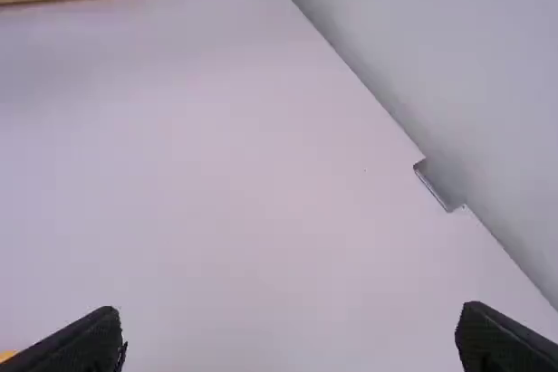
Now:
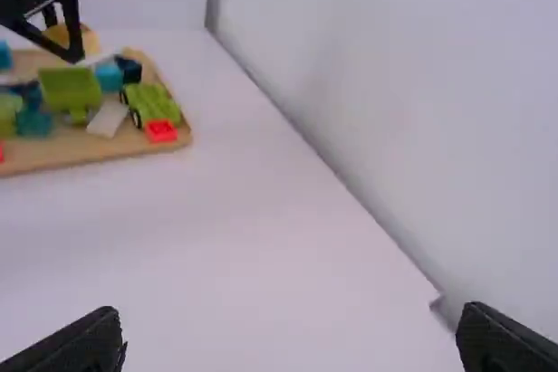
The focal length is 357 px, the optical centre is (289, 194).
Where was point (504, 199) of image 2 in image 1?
[505, 43]
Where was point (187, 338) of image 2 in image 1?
[161, 194]
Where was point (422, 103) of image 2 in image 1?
out of view
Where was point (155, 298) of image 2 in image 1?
[121, 156]
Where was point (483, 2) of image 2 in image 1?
out of view
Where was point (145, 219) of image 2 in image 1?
[100, 73]
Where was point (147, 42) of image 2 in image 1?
out of view
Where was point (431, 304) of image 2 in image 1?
[416, 165]
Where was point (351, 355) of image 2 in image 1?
[333, 209]
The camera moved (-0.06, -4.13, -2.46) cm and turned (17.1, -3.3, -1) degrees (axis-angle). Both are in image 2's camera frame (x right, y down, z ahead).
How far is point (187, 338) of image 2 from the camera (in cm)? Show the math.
Same point in image 1: (161, 194)
Lens distortion: small
Without the rotation = (161, 194) rotated by (-17.1, 3.3, 1) degrees = (178, 301)
Disparity in y = 301 - 338 = -37 px
Pixels from centre = 301 - 194 = 107 px
Depth = (focal length × move down - pixels from centre × move ahead) / disparity = (357 × (-4.13) - 107 × (-2.46)) / (-37) = (-1474.41 - (-263.22)) / (-37) = -1211.19 / (-37) = 32.7 cm
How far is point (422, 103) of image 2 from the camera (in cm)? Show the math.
Same point in image 1: out of view, so can't triangulate
Depth ≈ 42.0 cm
